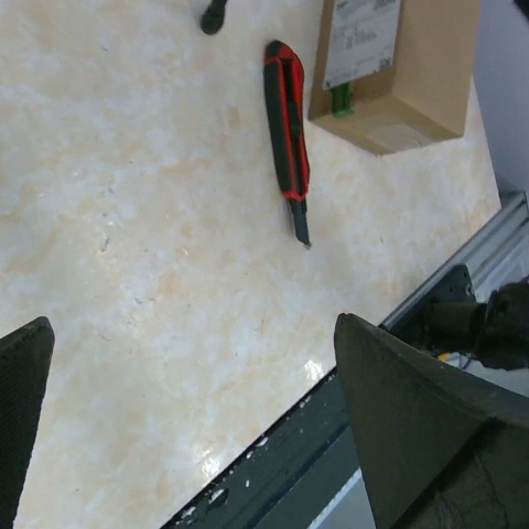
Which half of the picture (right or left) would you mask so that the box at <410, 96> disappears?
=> right
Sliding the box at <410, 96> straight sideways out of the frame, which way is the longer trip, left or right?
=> left
